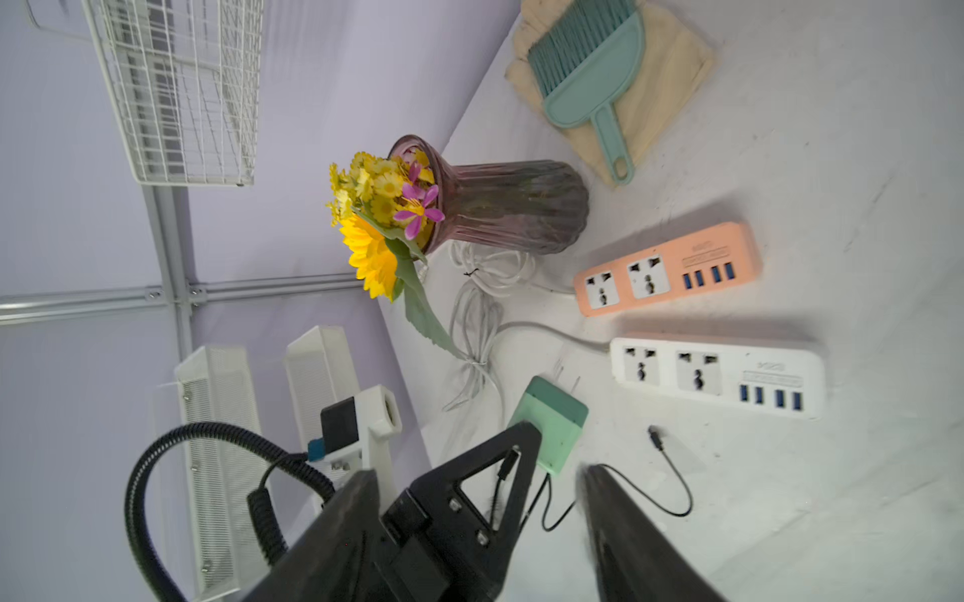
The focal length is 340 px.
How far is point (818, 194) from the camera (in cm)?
25.3
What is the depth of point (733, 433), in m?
0.309
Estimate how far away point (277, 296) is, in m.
0.800
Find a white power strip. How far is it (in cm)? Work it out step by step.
Location: (751, 374)
Edge pixels: (713, 401), (723, 339)
Size in pixels = √((723 − 713)² + (401 − 339)²) = 63 px
Real size ≈ 5.2 cm
Depth = focal length × real size ÷ size in pixels = 340 × 5.2 ÷ 63 = 28.1 cm
